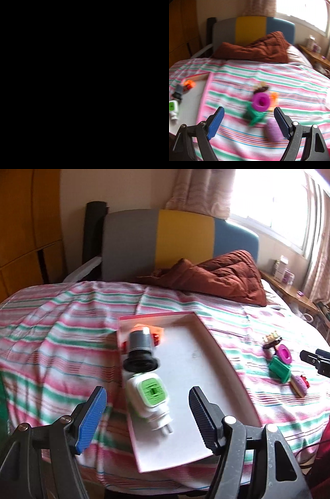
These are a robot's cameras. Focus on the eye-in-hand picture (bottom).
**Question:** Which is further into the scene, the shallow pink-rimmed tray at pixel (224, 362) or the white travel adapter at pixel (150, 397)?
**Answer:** shallow pink-rimmed tray

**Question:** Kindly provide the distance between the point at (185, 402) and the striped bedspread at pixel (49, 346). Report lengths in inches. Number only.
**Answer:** 12.0

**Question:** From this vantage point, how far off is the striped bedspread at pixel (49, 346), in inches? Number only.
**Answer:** 10.9

